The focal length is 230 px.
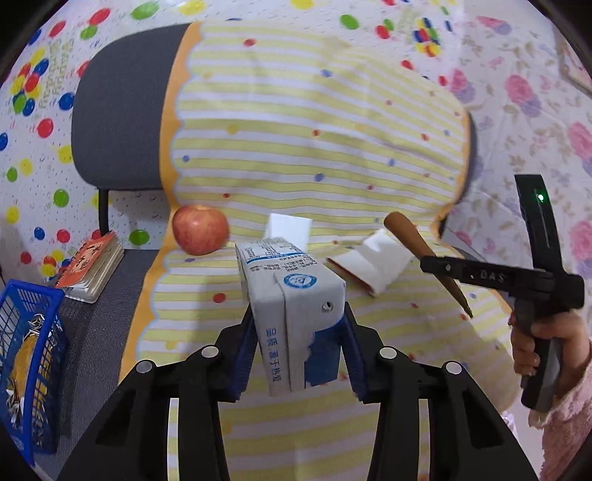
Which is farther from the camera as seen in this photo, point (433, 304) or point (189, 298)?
point (433, 304)

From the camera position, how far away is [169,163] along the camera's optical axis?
256 mm

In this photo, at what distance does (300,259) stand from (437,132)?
409 millimetres

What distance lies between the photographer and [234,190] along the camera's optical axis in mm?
304

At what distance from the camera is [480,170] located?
20.17 inches

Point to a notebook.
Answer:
(92, 266)

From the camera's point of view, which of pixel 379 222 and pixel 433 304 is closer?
pixel 433 304

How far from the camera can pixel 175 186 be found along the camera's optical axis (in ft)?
0.919

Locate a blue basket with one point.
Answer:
[29,366]

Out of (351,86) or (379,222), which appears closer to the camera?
(351,86)

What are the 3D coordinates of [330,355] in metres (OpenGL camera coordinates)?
(0.016, -0.052, -0.104)

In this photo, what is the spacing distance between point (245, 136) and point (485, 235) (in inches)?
28.70

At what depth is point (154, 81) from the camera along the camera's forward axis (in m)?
0.196

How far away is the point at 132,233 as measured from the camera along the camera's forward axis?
1.320 ft

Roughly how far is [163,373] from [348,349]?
75 millimetres

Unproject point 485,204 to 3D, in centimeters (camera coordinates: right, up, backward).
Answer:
(58.5, 14.3, -52.0)

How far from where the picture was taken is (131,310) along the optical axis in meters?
0.194

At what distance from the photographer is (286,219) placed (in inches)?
13.58

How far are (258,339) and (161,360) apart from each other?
136 mm
